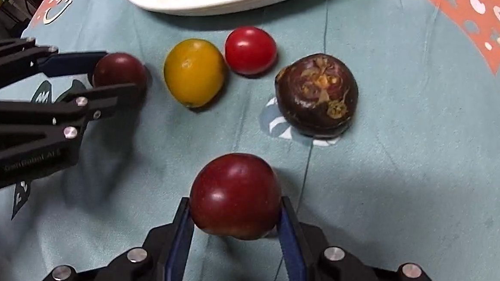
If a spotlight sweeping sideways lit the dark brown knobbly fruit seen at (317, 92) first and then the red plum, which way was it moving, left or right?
left
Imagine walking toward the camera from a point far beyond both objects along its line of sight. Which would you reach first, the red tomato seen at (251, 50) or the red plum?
the red tomato
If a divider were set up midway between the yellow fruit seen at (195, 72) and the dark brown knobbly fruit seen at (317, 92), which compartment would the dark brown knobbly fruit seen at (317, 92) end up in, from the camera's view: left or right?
right
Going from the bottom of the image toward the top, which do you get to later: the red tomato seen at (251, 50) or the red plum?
the red tomato
